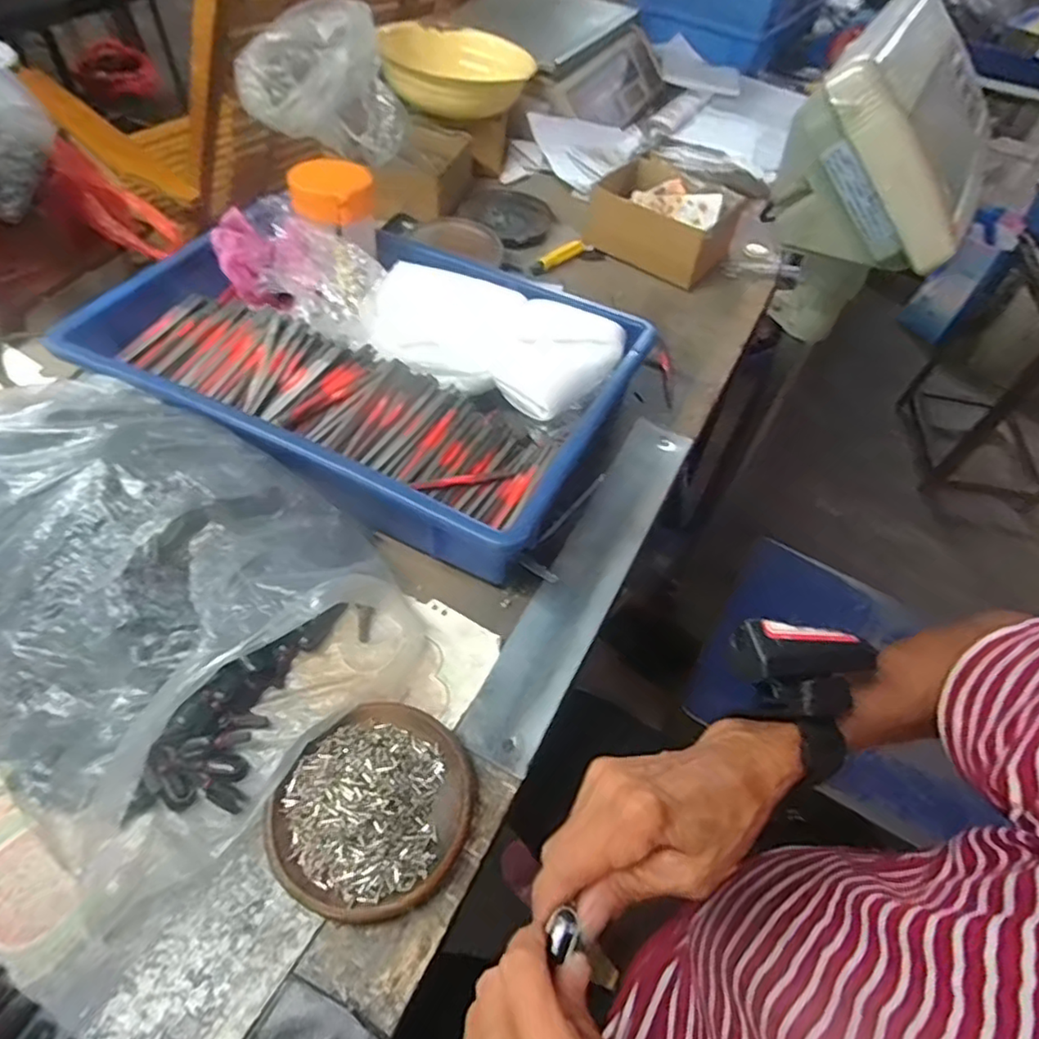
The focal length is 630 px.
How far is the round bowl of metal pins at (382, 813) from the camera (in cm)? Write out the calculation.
Edges: (370, 702), (370, 924)
True span ≈ 13.0 cm
Span in pixels = 924 − 702 = 222 px
Depth = focal length × true span ÷ span in pixels = 630 × 13.0 ÷ 222 = 36.9 cm
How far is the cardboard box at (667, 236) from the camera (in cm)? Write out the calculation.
Edges: (593, 188), (728, 253)
True span ≈ 17.8 cm
Span in pixels = √((728 − 593)² + (253 − 188)²) = 150 px
Depth = focal length × true span ÷ span in pixels = 630 × 17.8 ÷ 150 = 74.8 cm
